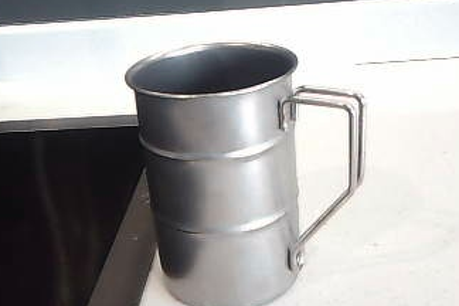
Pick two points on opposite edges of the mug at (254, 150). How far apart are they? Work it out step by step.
Real size ≈ 12.0 cm
Edges: (234, 42), (282, 294)
Size in pixels = sqrt((282 - 234)^2 + (294 - 42)^2) = 257 px
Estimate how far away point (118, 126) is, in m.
0.50
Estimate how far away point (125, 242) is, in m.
0.35
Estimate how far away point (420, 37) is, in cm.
58.8
